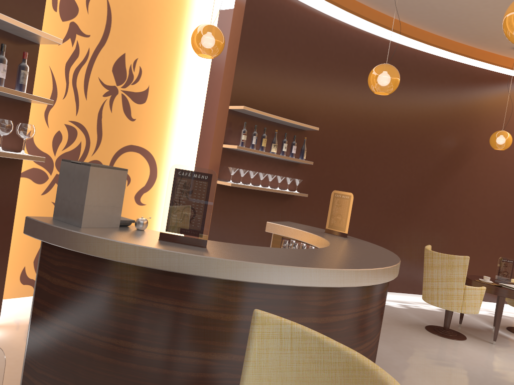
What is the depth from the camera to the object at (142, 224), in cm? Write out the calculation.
Edge pixels: (134, 223), (148, 223)
Real size across the view ≈ 7.9 cm
Size in the image = 148 − 134 = 14 px
Focal length ≈ 450 px
Distance = focal length × real size / size in the image = 450 × 7.9 / 14 = 253.9 cm
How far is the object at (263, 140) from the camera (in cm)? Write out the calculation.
Edge pixels: (265, 127), (262, 151)
Real size across the view ≈ 28.8 cm
Size in the image = √((265 − 262)² + (151 − 127)²) = 24 px
Distance = focal length × real size / size in the image = 450 × 28.8 / 24 = 540.0 cm
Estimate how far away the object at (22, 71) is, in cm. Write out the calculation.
Edge pixels: (26, 51), (20, 91)
Real size across the view ≈ 28.6 cm
Size in the image = √((26 − 20)² + (91 − 51)²) = 40 px
Distance = focal length × real size / size in the image = 450 × 28.6 / 40 = 321.8 cm
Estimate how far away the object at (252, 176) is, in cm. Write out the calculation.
Edge pixels: (253, 171), (251, 185)
Real size across the view ≈ 17.6 cm
Size in the image = √((253 − 251)² + (185 − 171)²) = 14 px
Distance = focal length × real size / size in the image = 450 × 17.6 / 14 = 565.7 cm
